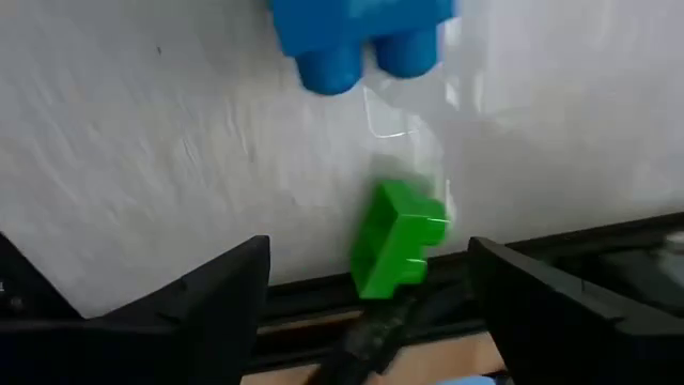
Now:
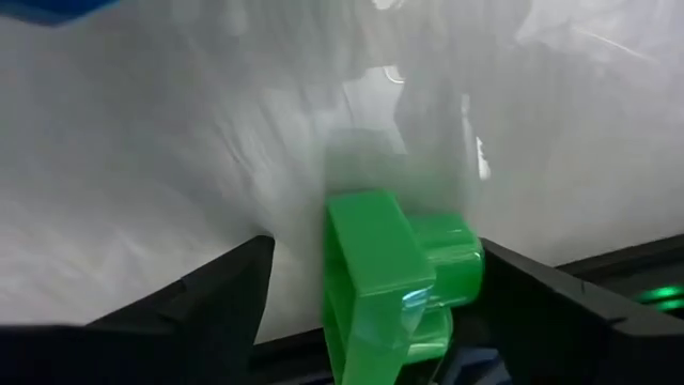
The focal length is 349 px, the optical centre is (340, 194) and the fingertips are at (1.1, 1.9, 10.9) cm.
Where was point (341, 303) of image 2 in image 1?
[379, 231]
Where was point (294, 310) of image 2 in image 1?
[333, 255]
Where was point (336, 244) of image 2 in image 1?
[384, 199]
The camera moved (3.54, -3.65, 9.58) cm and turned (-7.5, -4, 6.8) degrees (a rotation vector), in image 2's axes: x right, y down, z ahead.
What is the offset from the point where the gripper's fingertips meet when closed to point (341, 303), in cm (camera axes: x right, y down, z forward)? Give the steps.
Match in image 1: (379, 231)
Lens distortion: small
Without the rotation = (379, 231) rotated by (7.5, 4, -6.8) degrees = (405, 179)
Parallax in y = 179 - 303 = -124 px
Pixels from centre = 179 - 194 = -15 px
Depth = (focal length * move down - pixels from centre * move ahead) / parallax = (349 * (-3.65) - (-15) * 9.58) / (-124) = (-1273.85 - (-143.7)) / (-124) = -1130.15 / (-124) = 9.1 cm
Right of the camera = (x - centre x) * depth / focal length = (341 - 340) * 9.1 / 349 = 0.0 cm
Down from the camera = (y - centre y) * depth / focal length = (303 - 194) * 9.1 / 349 = 2.8 cm
From the fingertips = (right, down, depth) - fingertips = (0.0, 2.8, 9.1) - (1.1, 1.9, 10.9) = (-1.1, 0.9, -1.8) cm
Is that point where the fingertips would close? yes
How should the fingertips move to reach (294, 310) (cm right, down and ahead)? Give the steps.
Match in image 1: (333, 255)
Lens distortion: small
Without the rotation = (333, 255) rotated by (7.5, 4, -6.8) degrees = (362, 208)
Parallax in y = 208 - 310 = -102 px
Pixels from centre = 208 - 194 = 14 px
Depth = (focal length * move down - pixels from centre * move ahead) / parallax = (349 * (-3.65) - 14 * 9.58) / (-102) = (-1273.85 - 134.12) / (-102) = -1407.97 / (-102) = 13.8 cm
Right of the camera = (x - centre x) * depth / focal length = (294 - 340) * 13.8 / 349 = -1.8 cm
Down from the camera = (y - centre y) * depth / focal length = (310 - 194) * 13.8 / 349 = 4.6 cm
From the fingertips = (right, down, depth) - fingertips = (-1.8, 4.6, 13.8) - (1.1, 1.9, 10.9) = (-2.9, 2.7, 2.9) cm
Is that point where the fingertips would close? no
